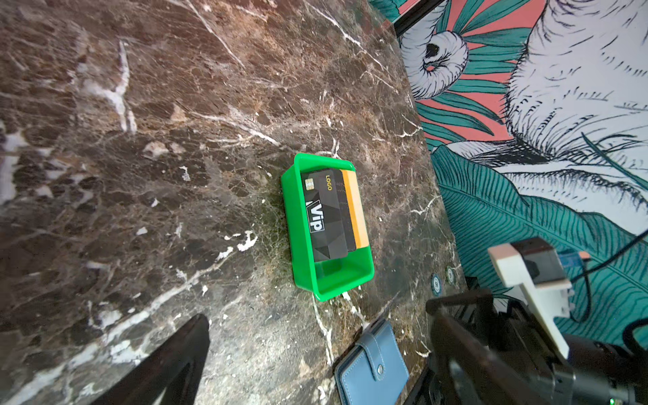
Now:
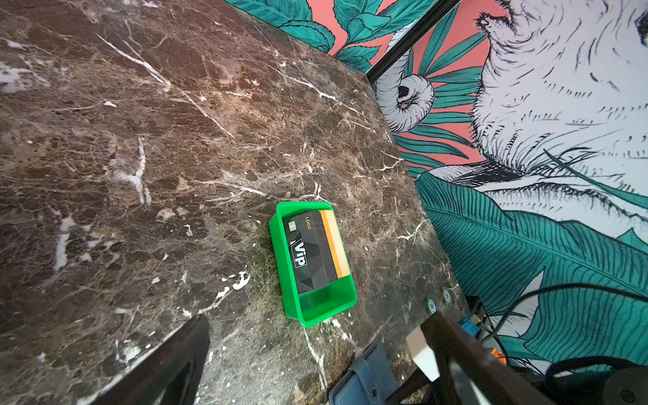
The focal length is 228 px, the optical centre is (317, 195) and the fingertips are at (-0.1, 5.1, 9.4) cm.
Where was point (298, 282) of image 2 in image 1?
[314, 249]
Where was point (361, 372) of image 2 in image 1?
[369, 348]
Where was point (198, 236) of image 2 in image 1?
[197, 183]
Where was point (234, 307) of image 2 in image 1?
[237, 271]
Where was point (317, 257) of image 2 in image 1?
[337, 223]
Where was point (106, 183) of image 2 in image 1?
[72, 94]
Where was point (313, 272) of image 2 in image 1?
[330, 239]
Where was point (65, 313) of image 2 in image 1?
[16, 263]
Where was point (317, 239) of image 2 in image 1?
[337, 202]
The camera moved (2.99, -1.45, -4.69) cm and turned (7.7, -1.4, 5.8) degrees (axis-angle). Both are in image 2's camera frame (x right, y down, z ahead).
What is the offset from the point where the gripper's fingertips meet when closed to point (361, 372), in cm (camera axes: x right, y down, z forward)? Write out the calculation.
Match in image 1: (369, 348)
Lens distortion: small
Without the rotation = (369, 348) rotated by (-7.7, 1.4, -5.8) degrees = (400, 391)
Disparity in x = 400 - 361 = 39 px
Pixels from centre = 400 - 317 = 83 px
Depth = (focal length · move right - pixels from centre · move ahead) / disparity = (228 · 2.99 - 83 · (-4.69)) / 39 = (681.72 - (-389.27)) / 39 = 1070.99 / 39 = 27.5 cm
Right of the camera ≈ 5.4 cm
Down from the camera ≈ 20.1 cm
From the fingertips = (right, down, depth) - fingertips = (5.4, 20.1, 27.5) - (-0.1, 5.1, 9.4) = (5.5, 15.0, 18.1) cm
Is that point where the fingertips would close? no
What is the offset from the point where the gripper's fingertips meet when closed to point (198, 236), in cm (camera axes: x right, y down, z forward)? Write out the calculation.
Match in image 1: (197, 183)
Lens distortion: small, but non-square pixels can throw off triangulation
Depth ≈ 24.0 cm
Right of the camera ≈ -12.6 cm
Down from the camera ≈ 4.1 cm
From the fingertips = (right, down, depth) - fingertips = (-12.6, 4.1, 24.0) - (-0.1, 5.1, 9.4) = (-12.5, -1.0, 14.6) cm
Is that point where the fingertips would close? no
